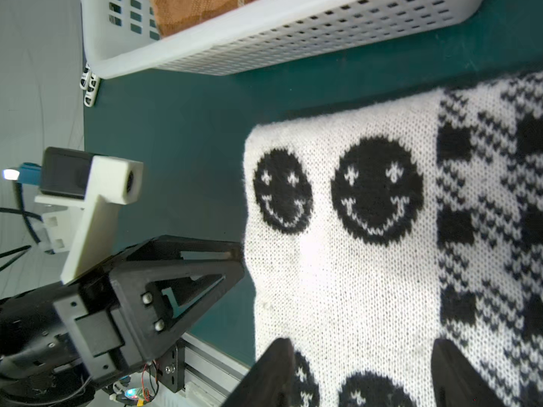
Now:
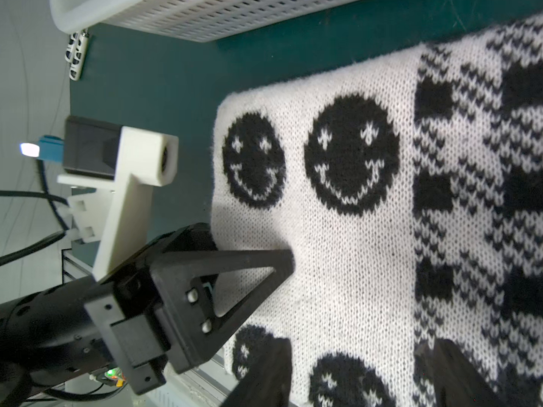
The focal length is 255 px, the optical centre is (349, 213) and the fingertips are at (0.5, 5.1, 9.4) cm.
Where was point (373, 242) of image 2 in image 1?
[398, 270]
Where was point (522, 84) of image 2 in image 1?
[535, 133]
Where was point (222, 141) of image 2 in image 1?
[252, 174]
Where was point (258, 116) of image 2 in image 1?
[285, 152]
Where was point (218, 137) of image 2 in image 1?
[248, 170]
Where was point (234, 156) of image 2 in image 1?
[264, 188]
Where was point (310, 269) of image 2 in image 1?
[337, 293]
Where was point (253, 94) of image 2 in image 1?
[278, 130]
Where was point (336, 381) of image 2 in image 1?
[365, 398]
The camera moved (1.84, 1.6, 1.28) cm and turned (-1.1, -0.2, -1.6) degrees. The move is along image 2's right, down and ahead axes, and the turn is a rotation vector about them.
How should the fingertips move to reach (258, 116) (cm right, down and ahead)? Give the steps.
In image 1: (285, 152)
Lens distortion: small
Corrected for the turn = (285, 152) rotated by (1.1, 0.2, 1.6) degrees = (287, 145)
Parallax in x = 287 - 258 = 29 px
Pixels from centre = 287 - 349 = -62 px
Depth = (focal length * move right - pixels from centre * move ahead) / parallax = (255 * 1.84 - (-62) * 1.28) / 29 = (469.2 - (-79.36)) / 29 = 548.56 / 29 = 18.9 cm
Right of the camera ≈ -6.8 cm
Down from the camera ≈ -6.7 cm
Offset = (right, down, depth) - fingertips = (-6.8, -6.7, 18.9) - (0.5, 5.1, 9.4) = (-7.3, -11.8, 9.5) cm
Between the fingers? no
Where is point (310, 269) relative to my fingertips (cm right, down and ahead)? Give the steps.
In image 1: (337, 293)
Lens distortion: small
Corrected for the turn = (337, 293) rotated by (1.1, 0.2, 1.6) degrees = (336, 287)
Parallax in x = 336 - 310 = 26 px
Pixels from centre = 336 - 349 = -13 px
Depth = (focal length * move right - pixels from centre * move ahead) / parallax = (255 * 1.84 - (-13) * 1.28) / 26 = (469.2 - (-16.64)) / 26 = 485.84 / 26 = 18.7 cm
Right of the camera ≈ -2.8 cm
Down from the camera ≈ 3.8 cm
Offset = (right, down, depth) - fingertips = (-2.8, 3.8, 18.7) - (0.5, 5.1, 9.4) = (-3.3, -1.3, 9.3) cm
Between the fingers? no
